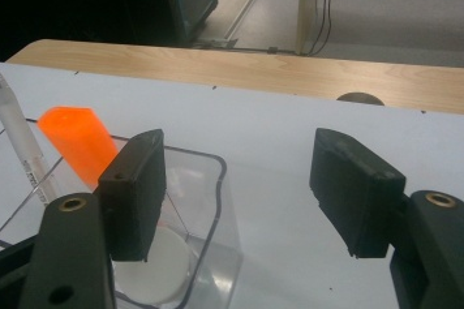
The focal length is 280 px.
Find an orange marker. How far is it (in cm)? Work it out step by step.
Pixel: (76, 141)
Opposite edges: (62, 155), (102, 124)
Size in pixels = sqrt((102 - 62)^2 + (155 - 124)^2) = 51 px
True size: about 2.2 cm
Depth = focal length * true size / size in pixels = 280 * 2.2 / 51 = 12.1 cm
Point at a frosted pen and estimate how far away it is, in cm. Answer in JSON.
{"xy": [14, 127], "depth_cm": 14.9}
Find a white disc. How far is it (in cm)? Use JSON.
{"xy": [158, 264], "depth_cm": 11.0}
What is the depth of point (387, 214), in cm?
7.4
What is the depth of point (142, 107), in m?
0.310
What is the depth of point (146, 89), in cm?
33.0
